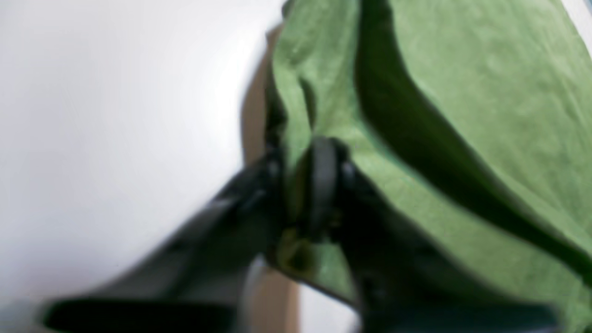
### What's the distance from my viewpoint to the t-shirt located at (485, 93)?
6.9 in

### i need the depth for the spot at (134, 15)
4.0 in

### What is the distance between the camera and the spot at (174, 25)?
4.2 in

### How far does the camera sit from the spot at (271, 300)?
4.4 in

